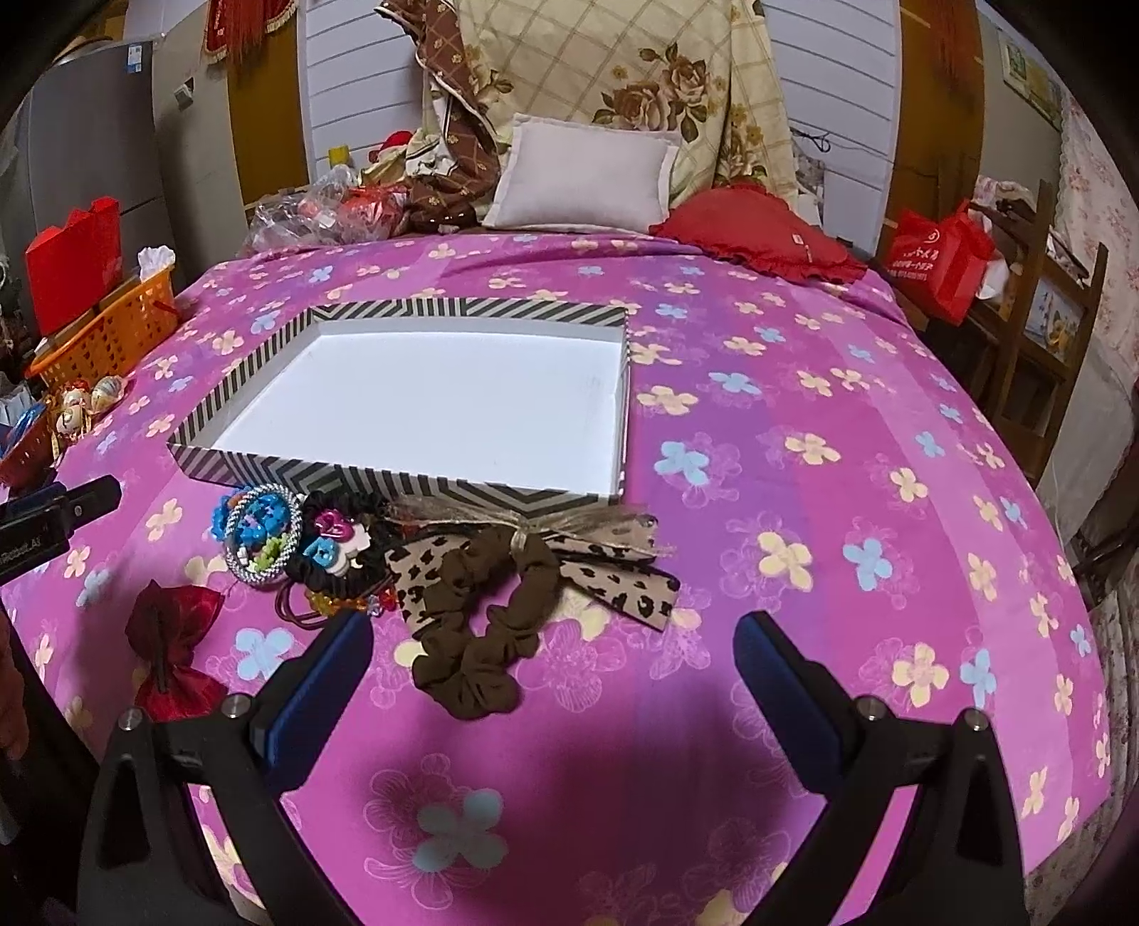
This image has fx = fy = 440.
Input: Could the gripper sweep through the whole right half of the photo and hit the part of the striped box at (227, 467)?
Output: no
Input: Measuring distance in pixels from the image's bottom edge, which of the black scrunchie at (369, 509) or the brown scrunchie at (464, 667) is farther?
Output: the black scrunchie
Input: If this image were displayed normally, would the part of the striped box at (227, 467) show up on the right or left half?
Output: left
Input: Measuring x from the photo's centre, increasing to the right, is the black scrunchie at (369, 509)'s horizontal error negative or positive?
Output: negative
